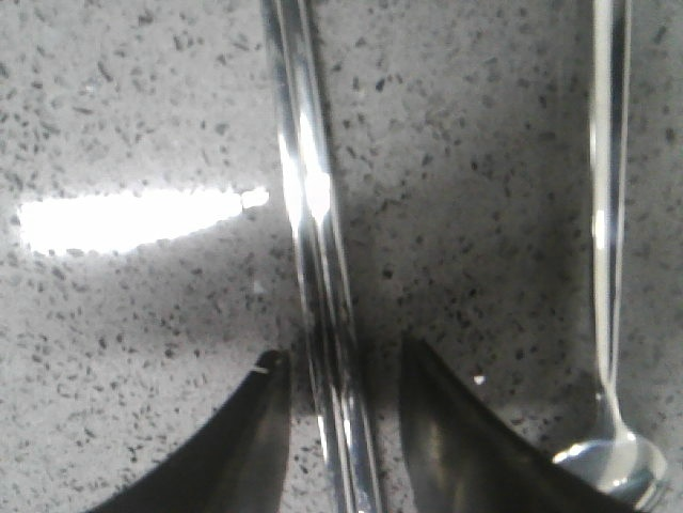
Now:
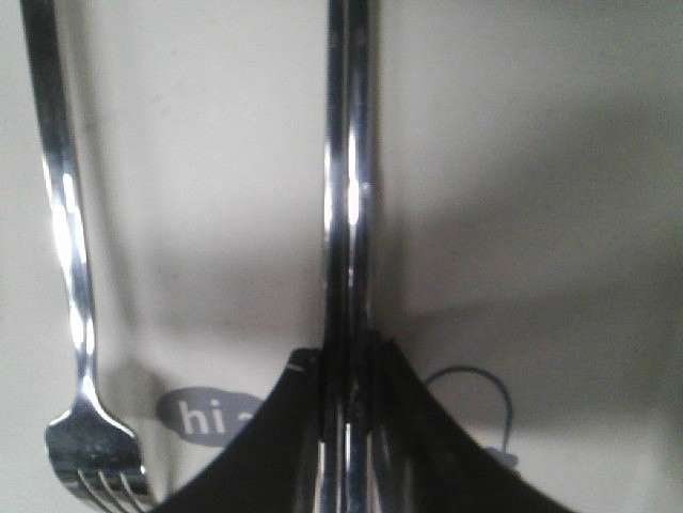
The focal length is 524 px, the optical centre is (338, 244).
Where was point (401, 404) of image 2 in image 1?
on the gripper
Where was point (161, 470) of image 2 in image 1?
out of view
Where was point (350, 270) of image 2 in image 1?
moved
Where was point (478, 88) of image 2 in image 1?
out of view
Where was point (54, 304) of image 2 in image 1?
out of view
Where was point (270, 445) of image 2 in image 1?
on the gripper
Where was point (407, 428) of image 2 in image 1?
on the gripper
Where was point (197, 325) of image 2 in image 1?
out of view
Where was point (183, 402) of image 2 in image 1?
out of view
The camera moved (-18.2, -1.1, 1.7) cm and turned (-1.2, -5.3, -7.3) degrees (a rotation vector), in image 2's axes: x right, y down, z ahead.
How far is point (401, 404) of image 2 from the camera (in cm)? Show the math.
Same point in image 1: it moves with the camera, so can't triangulate
Depth by eye ≈ 8.8 cm
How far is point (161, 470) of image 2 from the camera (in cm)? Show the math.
Same point in image 1: out of view, so can't triangulate
Depth by eye ≈ 14.4 cm
